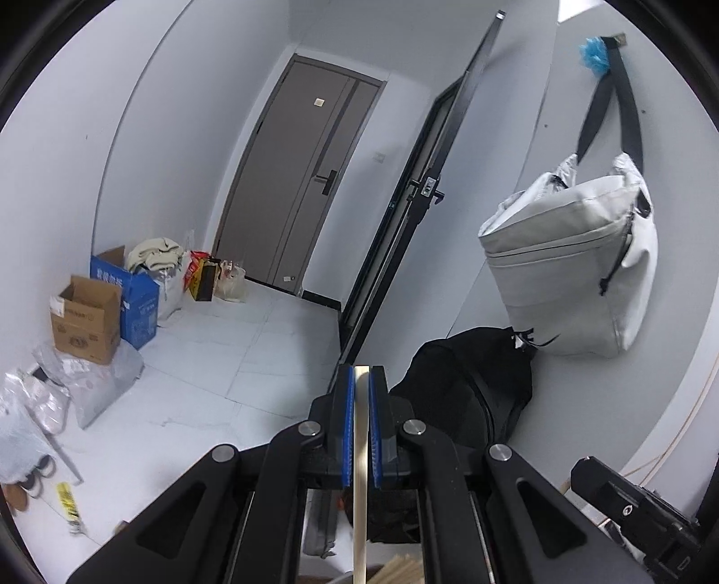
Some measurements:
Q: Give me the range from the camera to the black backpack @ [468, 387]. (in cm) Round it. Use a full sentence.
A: The z-distance from the camera to the black backpack @ [468, 387] is 35 centimetres.
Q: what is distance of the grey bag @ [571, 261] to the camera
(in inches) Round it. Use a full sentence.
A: Seen from the camera, the grey bag @ [571, 261] lies at a depth of 8 inches.
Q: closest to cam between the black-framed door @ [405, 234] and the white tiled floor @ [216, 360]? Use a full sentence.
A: Between the black-framed door @ [405, 234] and the white tiled floor @ [216, 360], the one closer to the camera is the black-framed door.
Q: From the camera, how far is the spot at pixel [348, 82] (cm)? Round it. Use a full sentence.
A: In this image, the depth of the spot at pixel [348, 82] is roughly 175 centimetres.
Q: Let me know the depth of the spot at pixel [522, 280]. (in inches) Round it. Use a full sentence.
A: From the lens, the spot at pixel [522, 280] is about 10 inches away.
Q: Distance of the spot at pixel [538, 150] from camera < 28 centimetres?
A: no
